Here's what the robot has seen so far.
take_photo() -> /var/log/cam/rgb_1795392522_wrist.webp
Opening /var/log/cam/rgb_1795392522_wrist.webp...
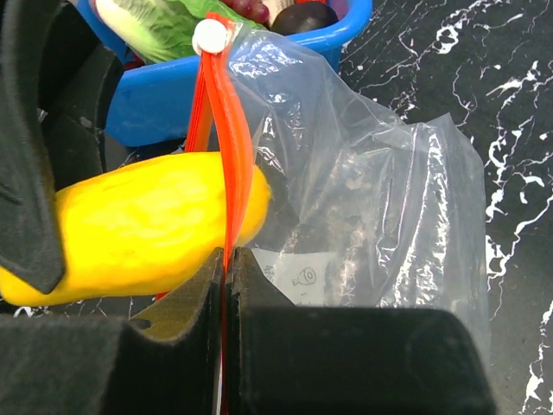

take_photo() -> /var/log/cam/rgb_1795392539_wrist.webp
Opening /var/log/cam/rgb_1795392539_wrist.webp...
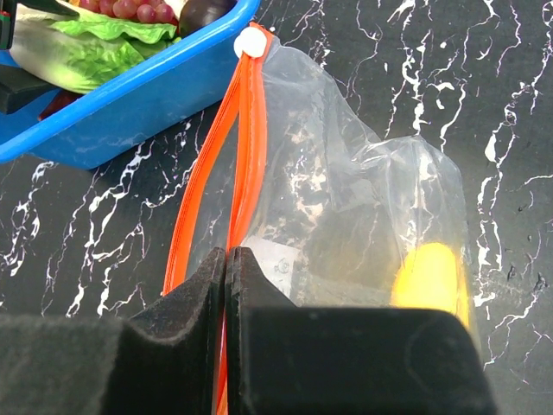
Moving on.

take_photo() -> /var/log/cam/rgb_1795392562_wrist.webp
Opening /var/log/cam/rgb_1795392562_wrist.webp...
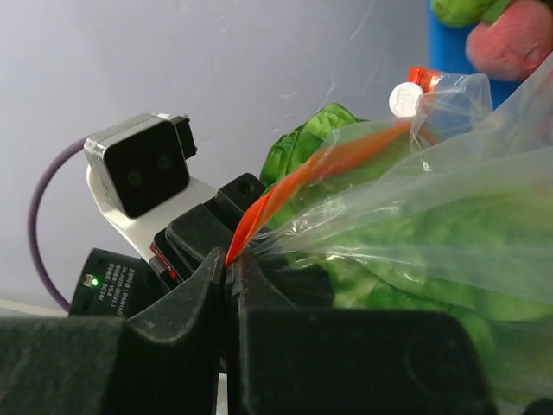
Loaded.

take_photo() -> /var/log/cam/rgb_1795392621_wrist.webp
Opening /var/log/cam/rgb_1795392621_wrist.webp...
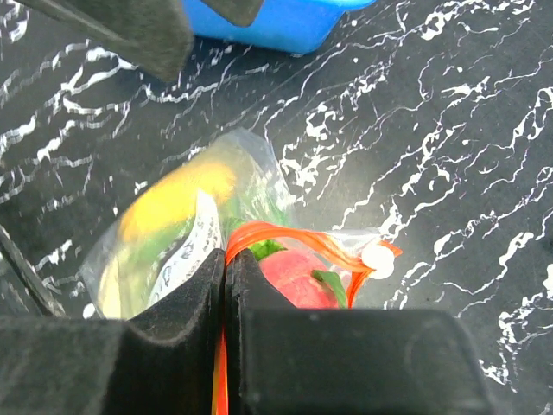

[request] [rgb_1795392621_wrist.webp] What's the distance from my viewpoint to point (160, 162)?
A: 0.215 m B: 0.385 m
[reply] B: 0.385 m
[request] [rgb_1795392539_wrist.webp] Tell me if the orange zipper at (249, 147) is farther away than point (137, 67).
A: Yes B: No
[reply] B: No
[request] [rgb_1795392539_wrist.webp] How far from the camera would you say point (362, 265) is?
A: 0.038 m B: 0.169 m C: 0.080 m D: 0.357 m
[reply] D: 0.357 m
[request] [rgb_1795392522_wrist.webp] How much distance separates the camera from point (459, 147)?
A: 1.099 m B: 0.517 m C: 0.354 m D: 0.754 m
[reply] C: 0.354 m
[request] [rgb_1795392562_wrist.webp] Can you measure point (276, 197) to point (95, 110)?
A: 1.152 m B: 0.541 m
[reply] B: 0.541 m
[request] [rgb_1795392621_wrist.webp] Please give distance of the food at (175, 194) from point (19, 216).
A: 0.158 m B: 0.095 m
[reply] A: 0.158 m
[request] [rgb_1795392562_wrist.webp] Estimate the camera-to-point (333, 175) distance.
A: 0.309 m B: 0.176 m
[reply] B: 0.176 m
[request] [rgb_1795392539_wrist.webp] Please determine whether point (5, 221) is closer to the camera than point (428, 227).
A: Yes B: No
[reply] B: No
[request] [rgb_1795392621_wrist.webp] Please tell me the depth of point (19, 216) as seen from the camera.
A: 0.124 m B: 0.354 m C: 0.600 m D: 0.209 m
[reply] B: 0.354 m
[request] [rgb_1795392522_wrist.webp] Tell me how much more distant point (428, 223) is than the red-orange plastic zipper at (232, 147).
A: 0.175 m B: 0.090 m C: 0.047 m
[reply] A: 0.175 m
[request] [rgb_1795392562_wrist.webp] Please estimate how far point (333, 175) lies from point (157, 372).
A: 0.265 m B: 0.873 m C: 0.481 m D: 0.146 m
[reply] D: 0.146 m
